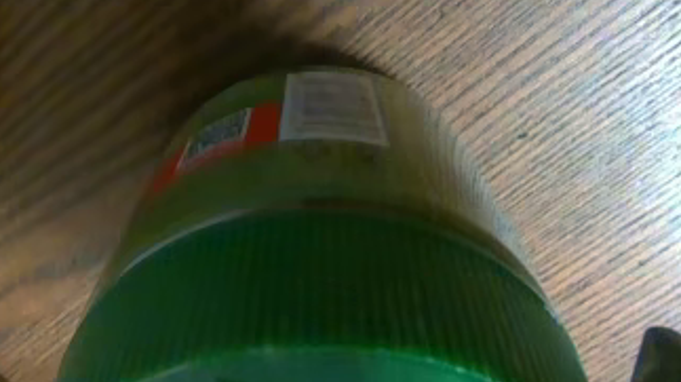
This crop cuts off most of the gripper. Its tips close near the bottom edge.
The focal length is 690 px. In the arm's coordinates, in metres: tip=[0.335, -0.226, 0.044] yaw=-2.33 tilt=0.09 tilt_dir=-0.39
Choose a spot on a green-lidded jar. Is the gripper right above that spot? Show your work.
Green-lidded jar: pixel (323, 351)
Going straight down, the gripper lands at: (292, 194)
Offset right in the image ≈ 0.004 m
Offset up in the image ≈ 0.026 m, after correcting for the viewing angle (in raw pixels, the point is below the landing spot)
Image right, in the arm's axes = (cos(yaw), sin(yaw)) = (cos(-2.33), sin(-2.33)) = (-0.688, -0.725)
Image up, in the arm's axes = (-sin(yaw), cos(yaw)) = (0.725, -0.688)
Move = offset right × image right + offset up × image up = 0.004 × (-0.688, -0.725) + 0.026 × (0.725, -0.688) = (0.016, -0.021) m
Target = tip + move = (0.335, -0.226) + (0.016, -0.021) = (0.351, -0.247) m
Length of the move = √(0.016² + (-0.021)²) = 0.026 m
Lined up (within 0.02 m)? 0.026 ≥ 0.02, so no
